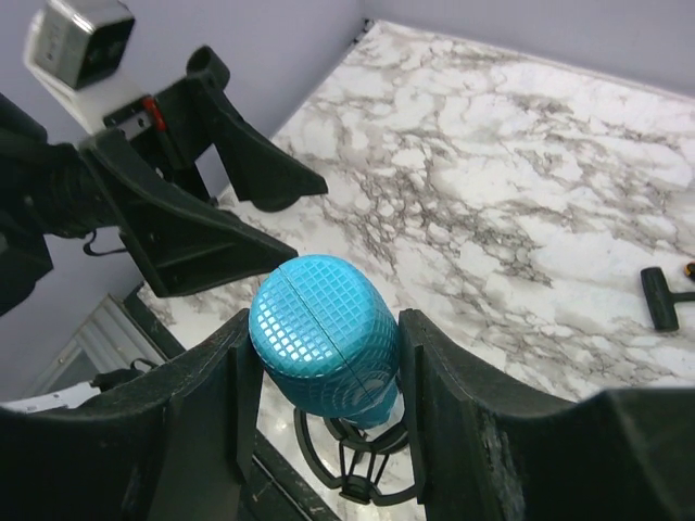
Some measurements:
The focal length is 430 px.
Along the camera's viewing axis, pixel (533,248) is fifty-five centimetres out.
The depth at pixel (136,52) is sixty centimetres.
For pixel (375,35) versus pixel (295,335), closer to the camera is pixel (295,335).
In camera coordinates, pixel (417,121) has a depth of seventy-one centimetres.
Taking depth into account, pixel (412,288) and pixel (533,248) are seventeen centimetres apart.
Going straight from pixel (417,121) to pixel (295,335) covers sixty-six centimetres.
